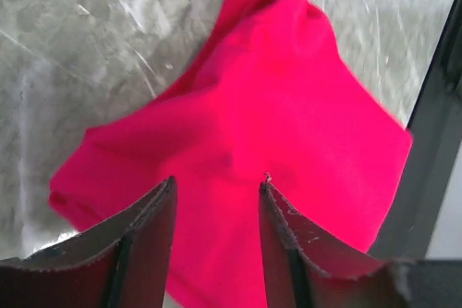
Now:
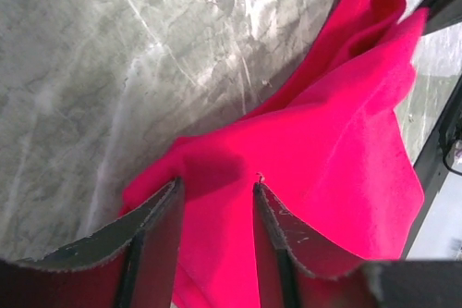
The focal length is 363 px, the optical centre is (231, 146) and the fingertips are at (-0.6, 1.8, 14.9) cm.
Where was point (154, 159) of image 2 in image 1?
[71, 151]
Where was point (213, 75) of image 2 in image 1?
[109, 72]
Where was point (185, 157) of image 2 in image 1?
[100, 144]
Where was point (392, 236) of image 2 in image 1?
[375, 186]
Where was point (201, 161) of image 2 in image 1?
[120, 145]
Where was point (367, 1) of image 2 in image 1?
out of view
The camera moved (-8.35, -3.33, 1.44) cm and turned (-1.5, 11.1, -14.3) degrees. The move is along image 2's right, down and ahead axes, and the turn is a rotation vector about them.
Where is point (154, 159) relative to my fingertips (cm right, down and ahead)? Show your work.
Match in image 1: (71, 151)
Lens distortion: small
With the camera's turn undone = (71, 151) rotated by (1.5, -11.1, 14.3) degrees = (-16, 88)
Shift in x = -16 - 154 = -170 px
Pixels from centre = -16 - 231 = -247 px
Depth = (focal length × move right - pixels from centre × move ahead) / shift = (363 × (-8.35) - (-247) × 1.44) / (-170) = (-3031.05 - (-355.68)) / (-170) = -2675.37 / (-170) = 15.7 cm
Right of the camera = (x - centre x) × depth / focal length = (154 - 231) × 15.7 / 363 = -3.3 cm
Down from the camera = (y - centre y) × depth / focal length = (159 - 146) × 15.7 / 363 = 0.6 cm
From the fingertips = (right, down, depth) - fingertips = (-3.3, 0.6, 15.7) - (-0.6, 1.8, 14.9) = (-2.7, -1.2, 0.8) cm
Between the fingers? maybe
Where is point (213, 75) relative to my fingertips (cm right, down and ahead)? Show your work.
Match in image 1: (109, 72)
Lens distortion: small
With the camera's turn undone = (109, 72) rotated by (1.5, -11.1, 14.3) degrees = (50, 16)
Shift in x = 50 - 213 = -163 px
Pixels from centre = 50 - 231 = -181 px
Depth = (focal length × move right - pixels from centre × move ahead) / shift = (363 × (-8.35) - (-181) × 1.44) / (-163) = (-3031.05 - (-260.64)) / (-163) = -2770.41 / (-163) = 17.0 cm
Right of the camera = (x - centre x) × depth / focal length = (213 - 231) × 17.0 / 363 = -0.8 cm
Down from the camera = (y - centre y) × depth / focal length = (75 - 146) × 17.0 / 363 = -3.3 cm
From the fingertips = (right, down, depth) - fingertips = (-0.8, -3.3, 17.0) - (-0.6, 1.8, 14.9) = (-0.2, -5.1, 2.1) cm
Between the fingers? no
